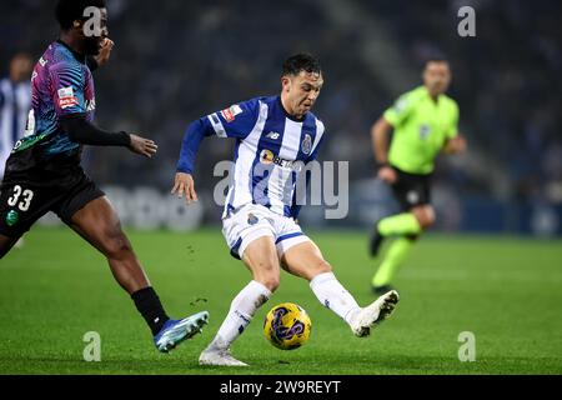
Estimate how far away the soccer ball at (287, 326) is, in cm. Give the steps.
Edges: (263, 326), (311, 326)
Actual size ~ 30.4 cm
Size in pixels = 311 - 263 = 48 px
Focal length ~ 2070 px
Depth = focal length * actual size / size in pixels = 2070 * 30.4 / 48 = 1311.0 cm
